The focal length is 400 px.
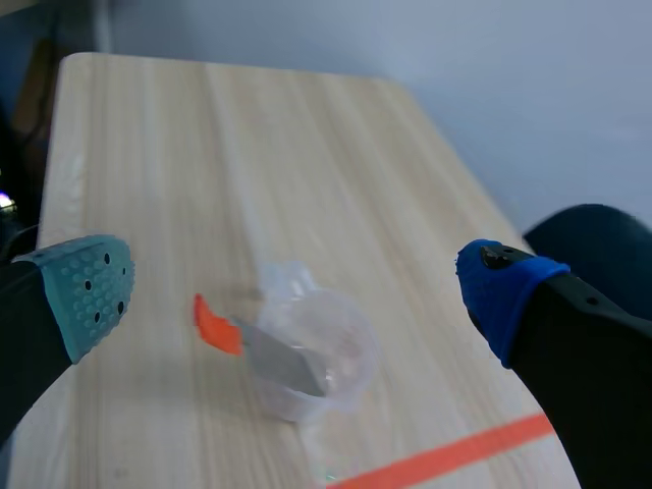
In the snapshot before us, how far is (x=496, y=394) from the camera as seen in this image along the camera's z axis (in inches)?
15.79

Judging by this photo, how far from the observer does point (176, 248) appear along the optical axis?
0.417 meters

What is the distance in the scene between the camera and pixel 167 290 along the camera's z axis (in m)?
0.382

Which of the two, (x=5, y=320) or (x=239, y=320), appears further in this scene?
(x=239, y=320)

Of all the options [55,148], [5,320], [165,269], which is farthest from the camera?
[55,148]

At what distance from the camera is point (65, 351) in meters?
0.089

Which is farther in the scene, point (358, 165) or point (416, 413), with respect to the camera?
point (358, 165)

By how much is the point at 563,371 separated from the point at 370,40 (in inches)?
31.77

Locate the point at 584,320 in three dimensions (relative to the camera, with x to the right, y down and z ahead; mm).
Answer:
(46, 14, 72)

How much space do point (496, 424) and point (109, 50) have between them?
1.072 meters

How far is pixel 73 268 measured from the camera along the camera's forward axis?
8.8cm

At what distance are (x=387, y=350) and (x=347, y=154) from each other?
0.318 metres

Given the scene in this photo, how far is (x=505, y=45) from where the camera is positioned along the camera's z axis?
71.0cm

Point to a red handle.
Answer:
[217, 330]

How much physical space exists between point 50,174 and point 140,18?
1.961 ft

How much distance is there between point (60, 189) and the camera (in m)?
0.425

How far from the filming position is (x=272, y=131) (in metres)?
0.593

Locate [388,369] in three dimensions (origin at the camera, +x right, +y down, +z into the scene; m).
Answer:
(0.055, 0.124, 0.390)
